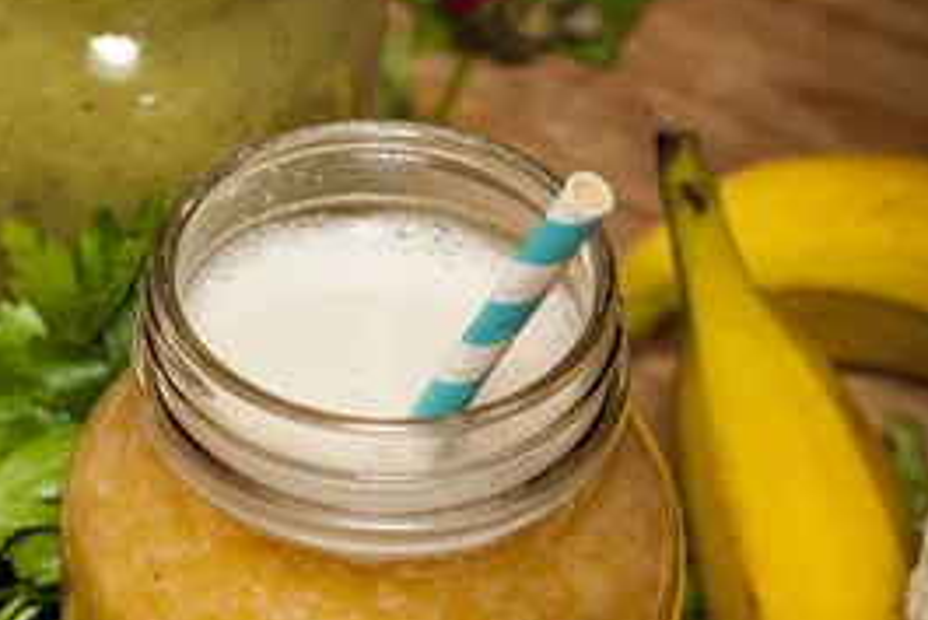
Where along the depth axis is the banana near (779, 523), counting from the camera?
About 28.8 inches.
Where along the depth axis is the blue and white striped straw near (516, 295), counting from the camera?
About 24.5 inches.
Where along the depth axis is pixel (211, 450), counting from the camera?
About 25.4 inches.
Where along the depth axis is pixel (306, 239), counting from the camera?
About 26.9 inches.
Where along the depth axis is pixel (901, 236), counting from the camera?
About 31.2 inches.
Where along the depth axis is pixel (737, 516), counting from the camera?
About 28.9 inches.
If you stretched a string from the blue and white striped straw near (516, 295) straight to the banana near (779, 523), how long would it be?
About 4.8 inches.
